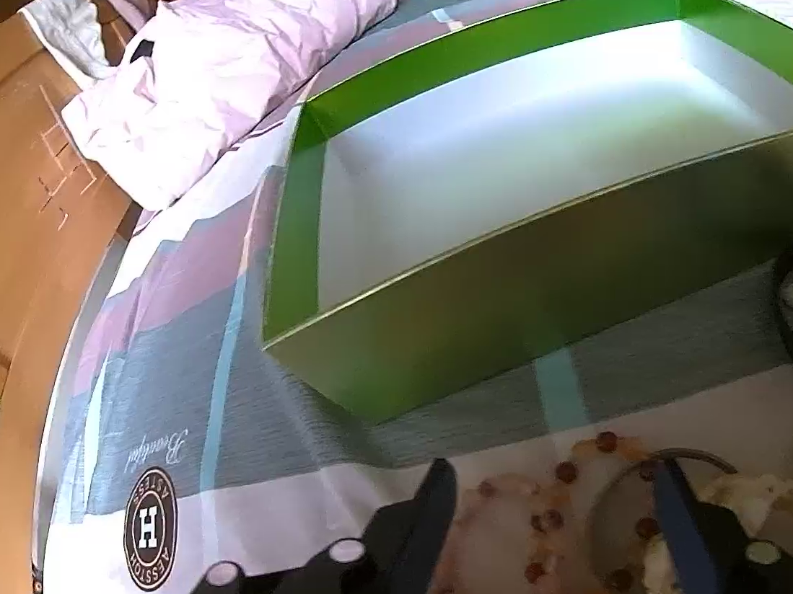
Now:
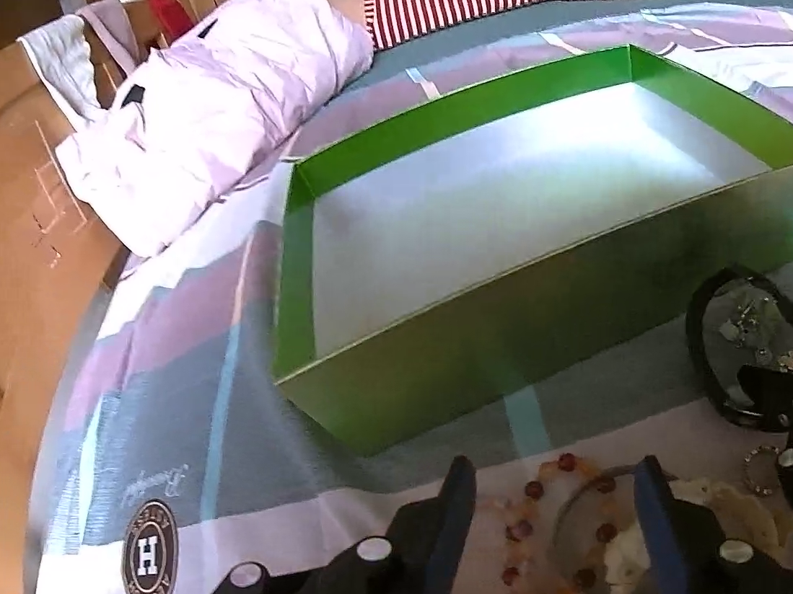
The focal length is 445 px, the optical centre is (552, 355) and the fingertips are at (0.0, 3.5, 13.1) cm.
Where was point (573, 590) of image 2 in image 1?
[606, 592]
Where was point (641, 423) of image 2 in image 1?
[697, 397]
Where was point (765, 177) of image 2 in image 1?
out of view
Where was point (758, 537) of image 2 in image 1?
out of view
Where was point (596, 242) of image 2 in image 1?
[639, 186]
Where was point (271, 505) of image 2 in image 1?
[272, 477]
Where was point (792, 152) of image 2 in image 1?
out of view
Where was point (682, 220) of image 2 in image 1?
[736, 168]
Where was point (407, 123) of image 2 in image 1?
[428, 56]
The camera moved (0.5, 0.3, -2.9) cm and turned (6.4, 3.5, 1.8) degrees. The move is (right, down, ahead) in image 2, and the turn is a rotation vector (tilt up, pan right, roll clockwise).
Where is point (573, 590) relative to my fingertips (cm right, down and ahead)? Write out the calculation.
Same point in image 1: (606, 592)
Lens distortion: large, but it has little effect on this depth
With the camera's turn undone = (606, 592) rotated by (-6.4, -3.5, -1.8) degrees = (590, 657)
Parallax in y = 657 - 590 = 67 px
Pixels from centre = 657 - 355 = 302 px
Depth = (focal length * move down - pixels from centre * move ahead) / parallax = (445 * 0.3 - 302 * (-2.9)) / 67 = (133.5 - (-875.8)) / 67 = 1009.3 / 67 = 15.1 cm
Right of the camera ~ 0.8 cm
Down from the camera ~ 8.9 cm
From the fingertips = (right, down, depth) - fingertips = (0.8, 8.9, 15.1) - (0.0, 3.5, 13.1) = (0.8, 5.4, 2.0) cm
If I closed now, would that point be between the fingertips? no
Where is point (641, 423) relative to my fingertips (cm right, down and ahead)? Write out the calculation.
Same point in image 1: (697, 397)
Lens distortion: small
With the camera's turn undone = (697, 397) rotated by (-6.4, -3.5, -1.8) degrees = (672, 442)
Parallax in x = 672 - 641 = 31 px
Pixels from centre = 672 - 552 = 120 px
Depth = (focal length * move right - pixels from centre * move ahead) / parallax = (445 * 0.5 - 120 * (-2.9)) / 31 = (222.5 - (-348)) / 31 = 570.5 / 31 = 18.4 cm
Right of the camera = (x - centre x) * depth / focal length = (641 - 552) * 18.4 / 445 = 3.7 cm
Down from the camera = (y - centre y) * depth / focal length = (423 - 355) * 18.4 / 445 = 2.8 cm
From the fingertips = (right, down, depth) - fingertips = (3.7, 2.8, 18.4) - (0.0, 3.5, 13.1) = (3.7, -0.7, 5.3) cm
If I closed now, would that point be between the fingertips? no
